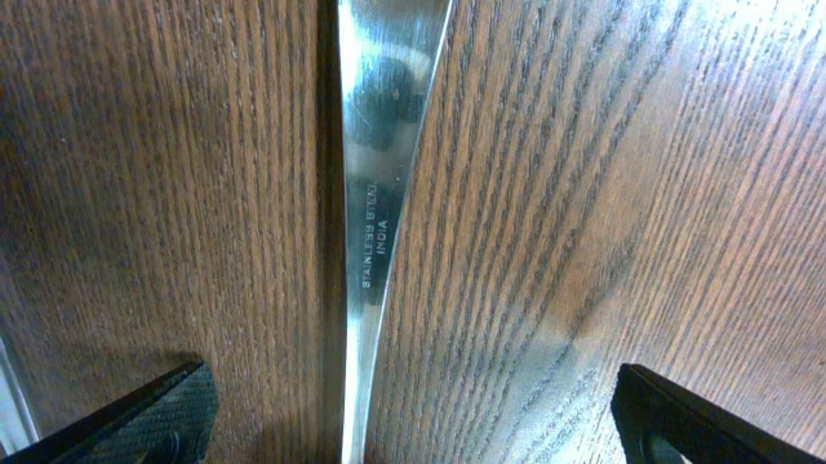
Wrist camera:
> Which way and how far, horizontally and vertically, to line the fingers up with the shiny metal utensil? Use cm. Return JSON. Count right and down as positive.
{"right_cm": -0.3, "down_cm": -7.3}
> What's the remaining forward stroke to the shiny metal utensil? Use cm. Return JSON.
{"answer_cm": 0.7}
